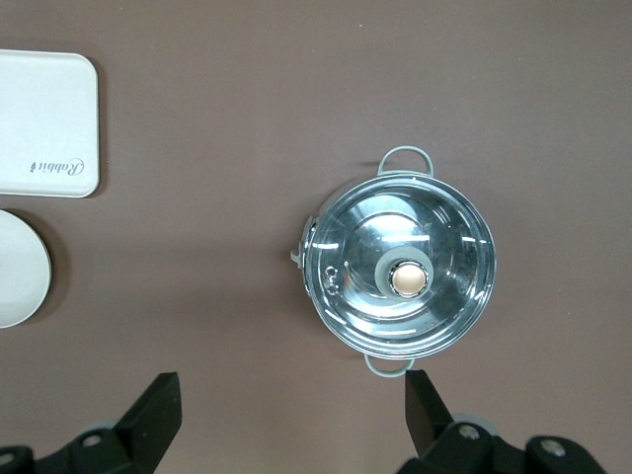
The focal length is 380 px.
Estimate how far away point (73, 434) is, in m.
0.67
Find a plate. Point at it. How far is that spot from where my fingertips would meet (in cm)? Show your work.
Where the fingertips would meet: at (293, 377), depth ≈ 16.4 cm
Plate: at (25, 262), depth ≈ 62.6 cm
Ahead = object depth − fingertip depth = 62.6 − 16.4 = 46.2 cm
Right of the fingertips ≈ -47.4 cm
Down from the fingertips ≈ -2.1 cm
Straight-line distance = √(ahead² + right² + down²) = √(46.2² + (-47.4)² + (-2.1)²) = 66.2 cm
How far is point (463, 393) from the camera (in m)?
0.64
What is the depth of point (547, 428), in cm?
64.5
